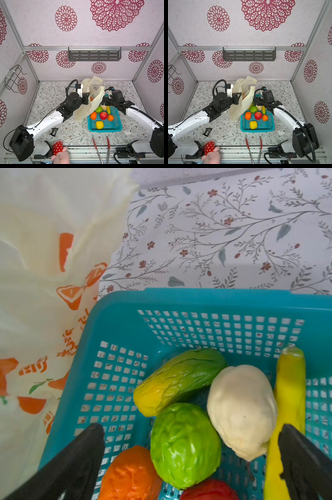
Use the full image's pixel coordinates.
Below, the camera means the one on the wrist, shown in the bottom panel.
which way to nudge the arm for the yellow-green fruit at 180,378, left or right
Left.
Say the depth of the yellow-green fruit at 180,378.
22.1 centimetres.
